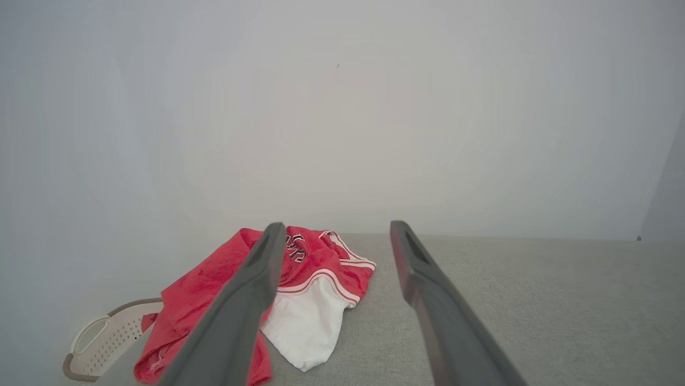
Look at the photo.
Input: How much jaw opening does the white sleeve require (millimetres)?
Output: 84 millimetres
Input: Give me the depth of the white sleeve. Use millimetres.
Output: 290 millimetres
